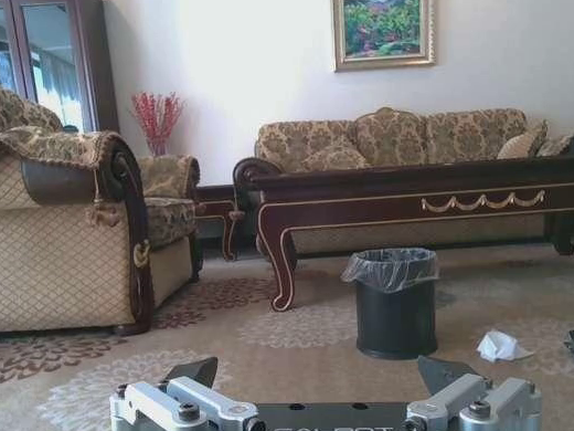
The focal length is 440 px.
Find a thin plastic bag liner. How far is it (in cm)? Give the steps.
Position in the image: (386, 270)
Endpoints: (344, 271), (438, 271)
Apparent span = 438 - 344 = 94 px
Actual span ≈ 24.3 cm
Depth = focal length · actual span / apparent span = 440 · 24.3 / 94 = 113.7 cm
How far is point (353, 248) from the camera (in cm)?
276.1
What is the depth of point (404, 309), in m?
1.11
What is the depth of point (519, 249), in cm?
263.9
